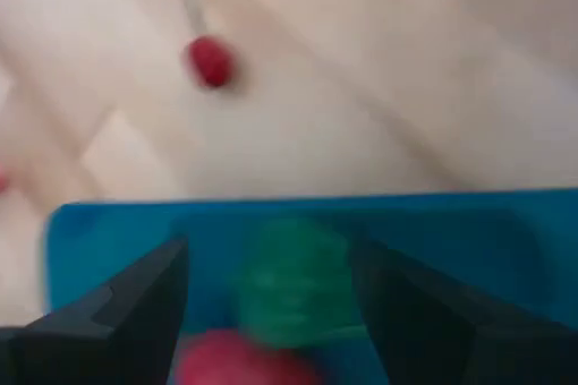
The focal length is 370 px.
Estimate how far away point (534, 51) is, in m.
0.129
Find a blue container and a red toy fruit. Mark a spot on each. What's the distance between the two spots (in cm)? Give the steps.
Blue container: pixel (516, 242), depth ≈ 12.4 cm
Red toy fruit: pixel (223, 360), depth ≈ 14.0 cm
Offset across the image ≈ 11.1 cm
Depth offset = 14.0 - 12.4 = 1.6 cm
Distance = sqrt(offset across the image^2 + depth offset^2) = sqrt(11.1^2 + 1.6^2) = 11.2 cm
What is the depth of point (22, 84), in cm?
24.1
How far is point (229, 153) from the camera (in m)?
0.180
